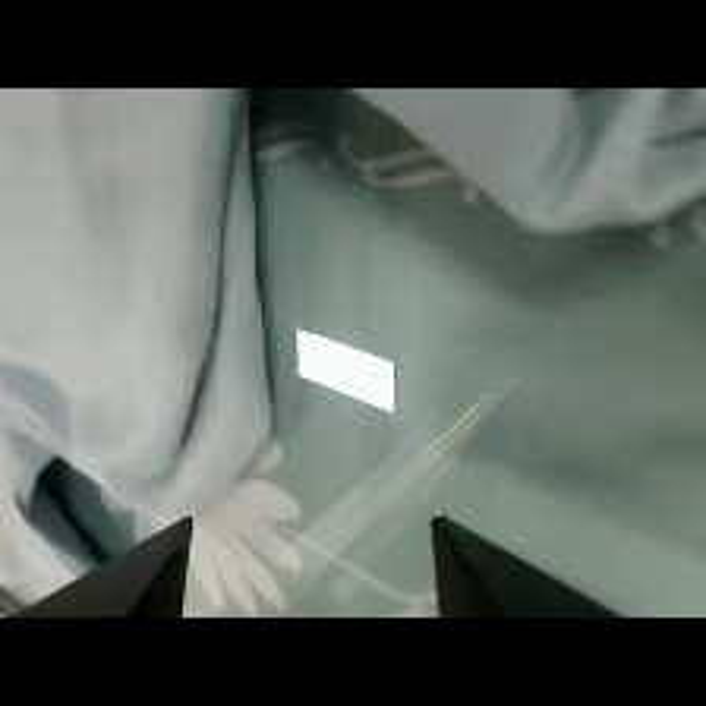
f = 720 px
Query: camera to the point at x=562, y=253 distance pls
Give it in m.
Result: Roughly 0.131 metres from the viewpoint.
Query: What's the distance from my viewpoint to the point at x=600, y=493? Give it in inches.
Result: The depth is 5.8 inches.
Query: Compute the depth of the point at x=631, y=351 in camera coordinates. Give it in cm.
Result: Around 13.0 centimetres.
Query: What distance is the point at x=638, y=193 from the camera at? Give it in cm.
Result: Close to 11.9 centimetres.
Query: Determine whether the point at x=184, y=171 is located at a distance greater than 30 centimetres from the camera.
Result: no
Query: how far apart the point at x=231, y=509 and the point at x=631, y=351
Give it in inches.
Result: roughly 5.8 inches
